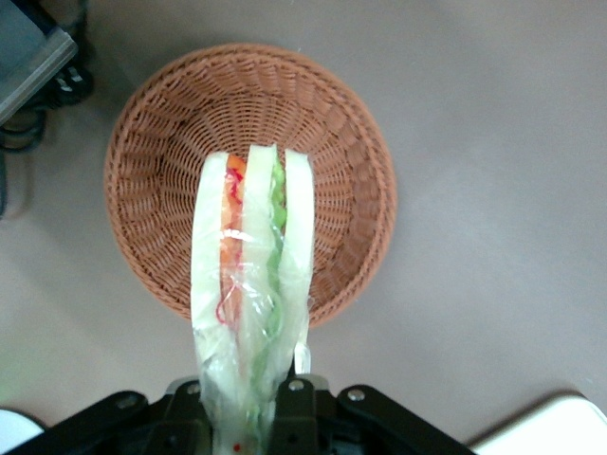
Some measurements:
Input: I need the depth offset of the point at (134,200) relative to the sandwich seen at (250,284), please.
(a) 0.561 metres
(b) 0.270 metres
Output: (b)
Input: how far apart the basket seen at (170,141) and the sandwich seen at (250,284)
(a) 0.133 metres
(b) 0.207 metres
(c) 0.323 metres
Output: (c)
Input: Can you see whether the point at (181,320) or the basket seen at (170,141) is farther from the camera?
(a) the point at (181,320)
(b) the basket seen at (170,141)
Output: (a)
